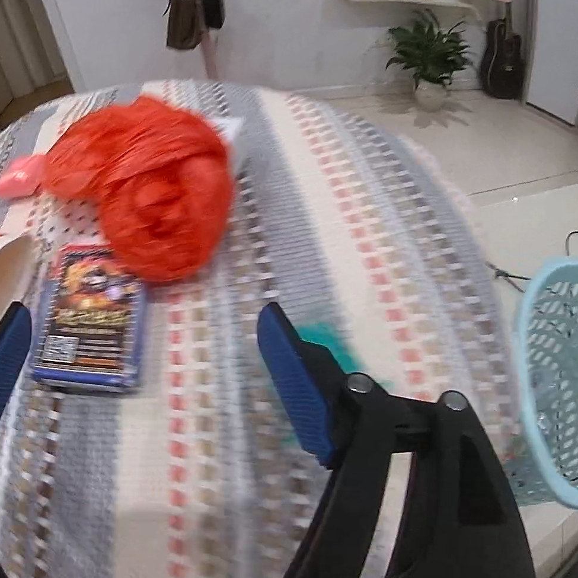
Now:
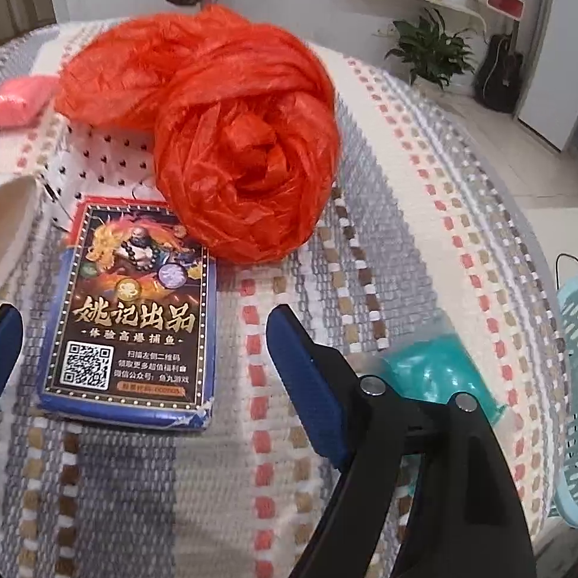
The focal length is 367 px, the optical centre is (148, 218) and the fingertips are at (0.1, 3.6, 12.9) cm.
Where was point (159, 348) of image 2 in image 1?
[103, 337]
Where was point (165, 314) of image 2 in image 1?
[107, 316]
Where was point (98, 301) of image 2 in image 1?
[68, 311]
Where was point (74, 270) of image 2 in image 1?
[54, 293]
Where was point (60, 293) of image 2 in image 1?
[45, 308]
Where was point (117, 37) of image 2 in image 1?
[79, 129]
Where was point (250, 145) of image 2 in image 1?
[150, 203]
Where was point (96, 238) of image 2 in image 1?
[69, 272]
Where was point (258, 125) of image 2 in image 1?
[159, 188]
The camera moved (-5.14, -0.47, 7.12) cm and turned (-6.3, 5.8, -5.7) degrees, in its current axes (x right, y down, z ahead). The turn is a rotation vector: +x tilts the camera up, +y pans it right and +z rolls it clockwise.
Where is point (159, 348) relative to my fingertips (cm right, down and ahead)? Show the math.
In image 1: (103, 337)
Lens distortion: small
Without the rotation = (103, 337) rotated by (6.3, -5.8, 5.7) degrees = (57, 289)
Disparity in x = 57 − 159 = -102 px
Pixels from centre = 57 − 148 = -91 px
Depth = (focal length × move right − pixels from centre × move ahead) / disparity = (367 × (-5.14) − (-91) × 7.12) / (-102) = (-1886.38 − (-647.92)) / (-102) = -1238.46 / (-102) = 12.1 cm
Right of the camera ≈ 0.4 cm
Down from the camera ≈ 4.5 cm
Offset = (right, down, depth) − fingertips = (0.4, 4.5, 12.1) − (0.1, 3.6, 12.9) = (0.3, 0.9, -0.8) cm
Would the fingertips close on that exact spot? yes
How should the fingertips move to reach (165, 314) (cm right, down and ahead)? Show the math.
In image 1: (107, 316)
Lens distortion: small
Without the rotation = (107, 316) rotated by (6.3, -5.8, 5.7) degrees = (63, 269)
Disparity in x = 63 − 165 = -102 px
Pixels from centre = 63 − 148 = -85 px
Depth = (focal length × move right − pixels from centre × move ahead) / disparity = (367 × (-5.14) − (-85) × 7.12) / (-102) = (-1886.38 − (-605.2)) / (-102) = -1281.18 / (-102) = 12.6 cm
Right of the camera = (x − centre x) × depth / focal length = (165 − 148) × 12.6 / 367 = 0.6 cm
Down from the camera = (y − centre y) × depth / focal length = (314 − 218) × 12.6 / 367 = 3.3 cm
Offset = (right, down, depth) − fingertips = (0.6, 3.3, 12.6) − (0.1, 3.6, 12.9) = (0.5, -0.3, -0.3) cm
Would the fingertips close on that exact spot? yes
